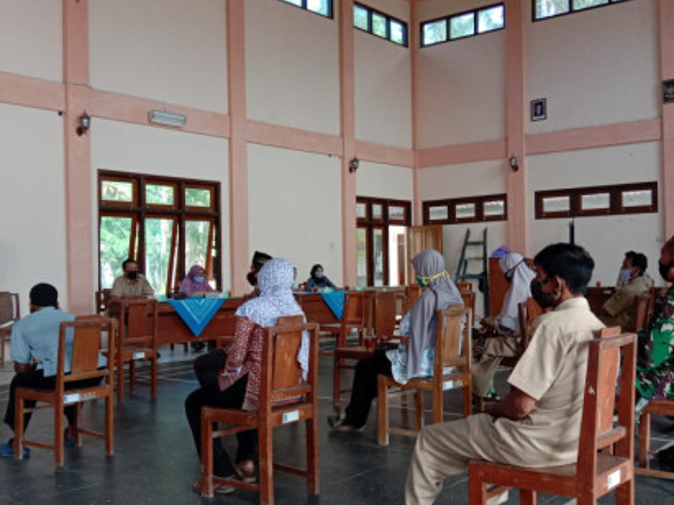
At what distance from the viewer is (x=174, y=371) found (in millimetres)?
7867

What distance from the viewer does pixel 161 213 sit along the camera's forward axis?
10092 mm

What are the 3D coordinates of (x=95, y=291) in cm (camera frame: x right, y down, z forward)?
(-299, 48, 930)

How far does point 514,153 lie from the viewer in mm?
12927

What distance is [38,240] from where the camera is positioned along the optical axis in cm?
865

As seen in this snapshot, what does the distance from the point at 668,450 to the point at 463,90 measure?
10.5 meters

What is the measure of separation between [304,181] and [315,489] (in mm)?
8811

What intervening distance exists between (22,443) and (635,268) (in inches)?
212

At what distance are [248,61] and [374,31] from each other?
10.7 feet

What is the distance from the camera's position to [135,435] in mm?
4873

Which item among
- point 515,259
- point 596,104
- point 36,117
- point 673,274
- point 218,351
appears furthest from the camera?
point 596,104

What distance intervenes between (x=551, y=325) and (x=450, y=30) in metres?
12.4

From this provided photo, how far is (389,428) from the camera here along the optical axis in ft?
15.0

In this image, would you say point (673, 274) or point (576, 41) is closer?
point (673, 274)

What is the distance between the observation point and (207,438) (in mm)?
3483

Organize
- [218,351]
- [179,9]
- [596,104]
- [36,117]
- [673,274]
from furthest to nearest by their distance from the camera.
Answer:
[596,104] → [179,9] → [36,117] → [218,351] → [673,274]

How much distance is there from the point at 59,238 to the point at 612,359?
25.2 ft

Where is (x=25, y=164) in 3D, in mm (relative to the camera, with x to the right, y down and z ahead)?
(-3552, -999, 8550)

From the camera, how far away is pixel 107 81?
30.9ft

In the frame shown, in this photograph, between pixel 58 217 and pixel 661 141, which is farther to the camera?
pixel 661 141

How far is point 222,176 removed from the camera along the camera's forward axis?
425 inches

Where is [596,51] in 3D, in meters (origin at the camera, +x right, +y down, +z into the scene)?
(4.16, -3.23, 12.21)

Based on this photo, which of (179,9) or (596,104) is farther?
(596,104)
